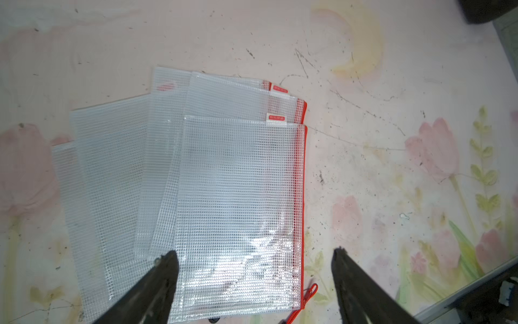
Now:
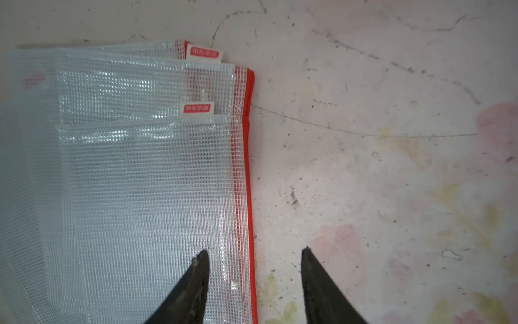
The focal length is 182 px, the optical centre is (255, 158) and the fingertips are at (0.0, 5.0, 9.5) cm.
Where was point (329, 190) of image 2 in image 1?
[340, 174]
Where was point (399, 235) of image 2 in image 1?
[378, 203]
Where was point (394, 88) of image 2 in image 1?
[368, 123]
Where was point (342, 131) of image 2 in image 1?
[345, 141]
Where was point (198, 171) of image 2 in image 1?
[274, 154]
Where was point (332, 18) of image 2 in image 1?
[338, 86]
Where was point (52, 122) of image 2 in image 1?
[175, 113]
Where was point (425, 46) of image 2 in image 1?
[379, 106]
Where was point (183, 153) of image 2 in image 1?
[265, 143]
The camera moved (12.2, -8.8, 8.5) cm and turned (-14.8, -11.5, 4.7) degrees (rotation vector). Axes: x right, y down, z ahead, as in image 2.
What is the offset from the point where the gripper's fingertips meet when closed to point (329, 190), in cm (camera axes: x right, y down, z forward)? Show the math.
Same point in image 1: (340, 174)
Lens distortion: small
Corrected for the turn = (340, 174) rotated by (14.8, 11.5, -4.7) degrees = (391, 116)
Parallax in y = 116 - 190 = -74 px
Pixels from centre = 116 - 158 = -42 px
Depth = (focal length * move down - pixels from centre * move ahead) / parallax = (182 * (-8.8) - (-42) * 8.5) / (-74) = (-1601.6 - (-357)) / (-74) = -1244.6 / (-74) = 16.8 cm
Right of the camera ≈ 6.9 cm
Down from the camera ≈ 2.8 cm
From the fingertips = (right, down, depth) - fingertips = (6.9, 2.8, 16.8) - (0.0, 5.0, 9.5) = (6.9, -2.2, 7.3) cm
Between the fingers? no
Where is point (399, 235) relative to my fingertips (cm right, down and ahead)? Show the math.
Same point in image 1: (378, 203)
Lens distortion: small
Corrected for the turn = (378, 203) rotated by (14.8, 11.5, -4.7) degrees = (438, 145)
Parallax in y = 145 - 235 = -90 px
Pixels from centre = 145 - 158 = -13 px
Depth = (focal length * move down - pixels from centre * move ahead) / parallax = (182 * (-8.8) - (-13) * 8.5) / (-90) = (-1601.6 - (-110.5)) / (-90) = -1491.1 / (-90) = 16.6 cm
Right of the camera ≈ 13.2 cm
Down from the camera ≈ 6.6 cm
From the fingertips = (right, down, depth) - fingertips = (13.2, 6.6, 16.6) - (0.0, 5.0, 9.5) = (13.2, 1.6, 7.1) cm
Between the fingers? no
